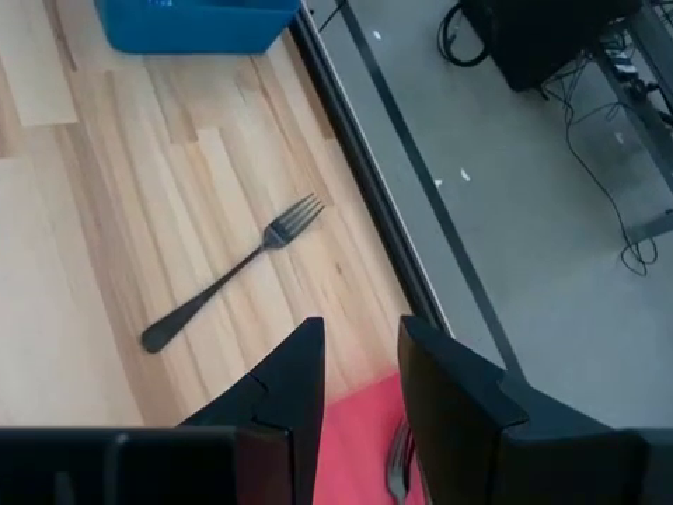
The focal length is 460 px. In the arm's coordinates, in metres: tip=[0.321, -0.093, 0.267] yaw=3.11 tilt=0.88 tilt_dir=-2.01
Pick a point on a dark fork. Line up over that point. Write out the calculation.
Dark fork: at (236, 272)
Going straight down, the gripper lands at: (174, 419)
Gap right in the picture ~ 0.034 m
Gap up in the picture ~ 0.122 m
Picture right, in the arm's axes = (cos(yaw), sin(yaw)) = (cos(3.11), sin(3.11)) = (-1.000, 0.032)
Picture up, in the arm's axes = (-sin(yaw), cos(yaw)) = (-0.032, -1.000)
Move = gap right * picture right + gap up * picture up = 0.034 * (-1.000, 0.032) + 0.122 * (-0.032, -1.000) = (-0.038, -0.121) m
New position = tip + move = (0.321, -0.093) + (-0.038, -0.121) = (0.283, -0.214) m
Distance to move = sqrt((-0.038)**2 + (-0.121)**2) = 0.127 m
Lined up to begin with (within 0.02 m)? 0.127 >= 0.02, so no
